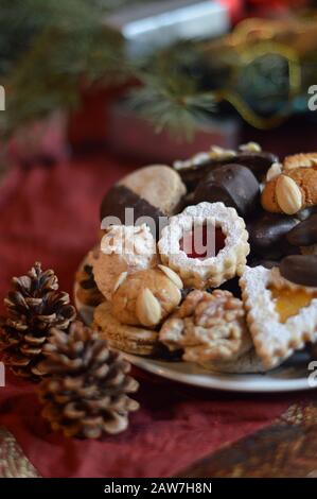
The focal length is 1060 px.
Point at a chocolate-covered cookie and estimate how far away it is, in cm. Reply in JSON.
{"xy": [221, 159], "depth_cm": 56.7}
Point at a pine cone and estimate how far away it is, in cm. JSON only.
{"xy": [85, 384], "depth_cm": 45.5}
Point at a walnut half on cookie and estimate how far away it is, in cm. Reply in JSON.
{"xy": [208, 328], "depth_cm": 47.4}
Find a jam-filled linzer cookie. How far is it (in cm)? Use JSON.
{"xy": [212, 248], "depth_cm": 51.6}
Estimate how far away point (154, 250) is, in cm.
52.1
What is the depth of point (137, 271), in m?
0.511
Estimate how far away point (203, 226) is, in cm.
52.3
